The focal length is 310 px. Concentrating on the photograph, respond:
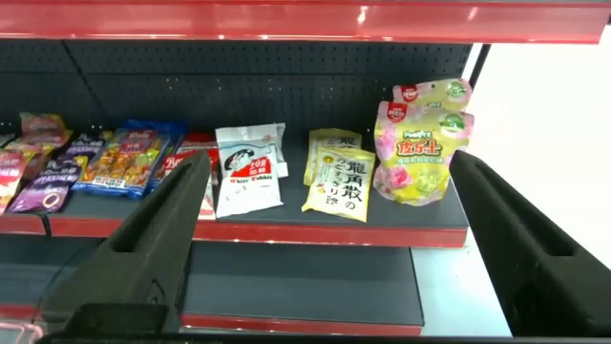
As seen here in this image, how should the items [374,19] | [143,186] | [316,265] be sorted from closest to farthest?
[374,19] < [143,186] < [316,265]

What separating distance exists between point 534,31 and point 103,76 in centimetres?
84.6

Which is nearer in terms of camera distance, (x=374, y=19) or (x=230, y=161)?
(x=374, y=19)

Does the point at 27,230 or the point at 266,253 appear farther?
the point at 266,253

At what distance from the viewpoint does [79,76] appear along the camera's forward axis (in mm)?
764

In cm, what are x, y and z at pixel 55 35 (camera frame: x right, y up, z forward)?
(-28.4, 15.4, 35.8)

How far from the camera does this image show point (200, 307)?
3.107ft

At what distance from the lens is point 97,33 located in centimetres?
35.5

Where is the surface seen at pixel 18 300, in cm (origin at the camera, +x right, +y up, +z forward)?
(-88.3, -39.4, 97.6)

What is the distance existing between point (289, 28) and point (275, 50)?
1.233 feet

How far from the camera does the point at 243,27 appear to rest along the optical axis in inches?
13.52

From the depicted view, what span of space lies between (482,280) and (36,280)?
1505mm

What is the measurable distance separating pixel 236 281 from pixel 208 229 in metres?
0.417

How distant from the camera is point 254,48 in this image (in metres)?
0.692

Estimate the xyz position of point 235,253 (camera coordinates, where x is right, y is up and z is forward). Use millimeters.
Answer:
(-238, -274, 1063)

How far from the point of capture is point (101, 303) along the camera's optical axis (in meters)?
0.064

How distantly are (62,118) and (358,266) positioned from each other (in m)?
0.962

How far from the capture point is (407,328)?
2.986 feet

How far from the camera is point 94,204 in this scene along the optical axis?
0.684 meters

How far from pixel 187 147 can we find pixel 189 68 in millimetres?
189

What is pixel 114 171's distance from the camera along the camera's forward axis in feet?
2.320

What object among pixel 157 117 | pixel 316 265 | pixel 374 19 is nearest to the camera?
pixel 374 19
